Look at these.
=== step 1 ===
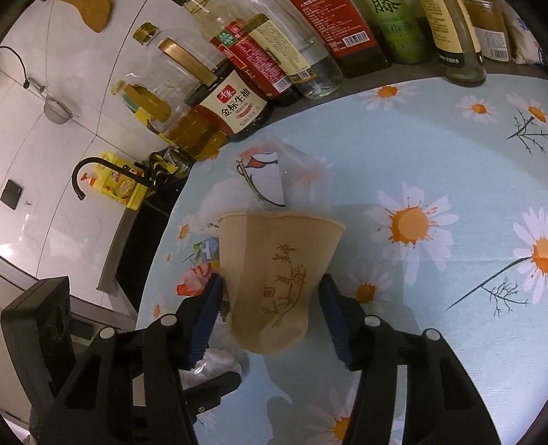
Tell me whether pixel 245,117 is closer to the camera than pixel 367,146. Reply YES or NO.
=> NO
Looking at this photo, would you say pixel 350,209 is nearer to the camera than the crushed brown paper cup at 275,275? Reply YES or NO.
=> NO
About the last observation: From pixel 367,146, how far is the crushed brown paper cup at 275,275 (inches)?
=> 5.4
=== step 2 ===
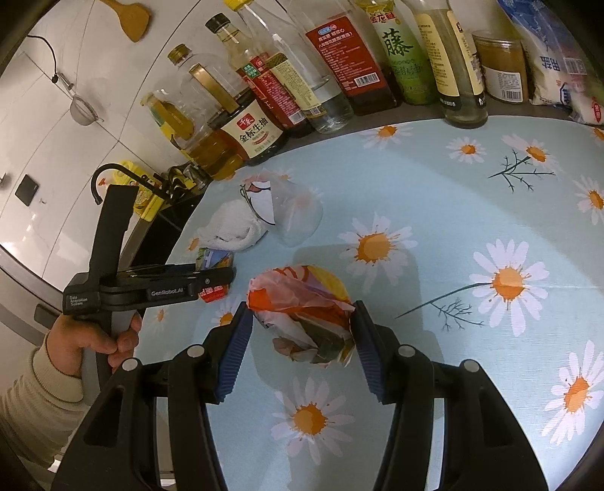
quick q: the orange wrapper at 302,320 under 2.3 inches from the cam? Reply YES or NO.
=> NO
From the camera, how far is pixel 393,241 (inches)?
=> 6.5
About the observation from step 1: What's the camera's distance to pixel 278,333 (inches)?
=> 4.0
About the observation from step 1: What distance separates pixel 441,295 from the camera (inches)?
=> 3.6
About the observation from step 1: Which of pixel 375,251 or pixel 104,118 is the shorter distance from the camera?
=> pixel 375,251
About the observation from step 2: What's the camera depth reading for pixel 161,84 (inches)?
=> 10.7
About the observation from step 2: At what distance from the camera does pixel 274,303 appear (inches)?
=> 4.0
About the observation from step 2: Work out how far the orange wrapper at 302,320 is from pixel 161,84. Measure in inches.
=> 17.1
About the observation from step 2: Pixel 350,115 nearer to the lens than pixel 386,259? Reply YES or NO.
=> NO
